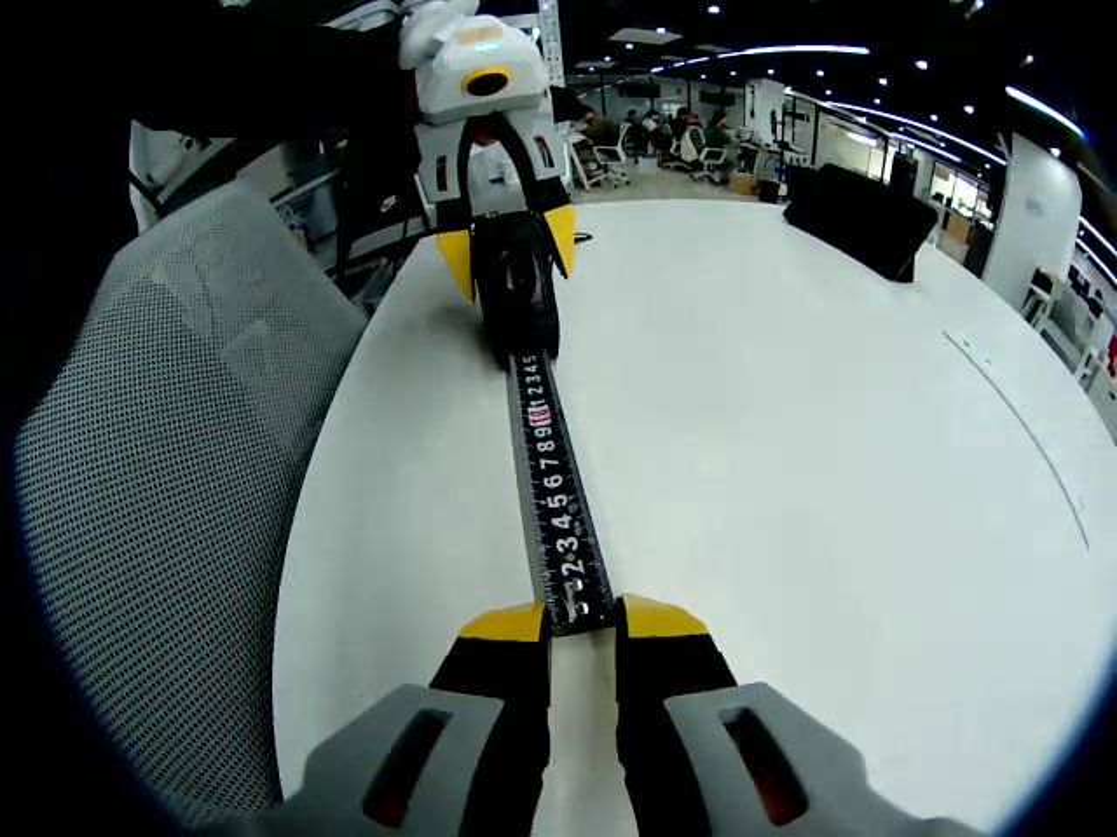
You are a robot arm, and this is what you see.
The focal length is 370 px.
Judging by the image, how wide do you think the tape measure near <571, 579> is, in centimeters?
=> 2.5 centimeters
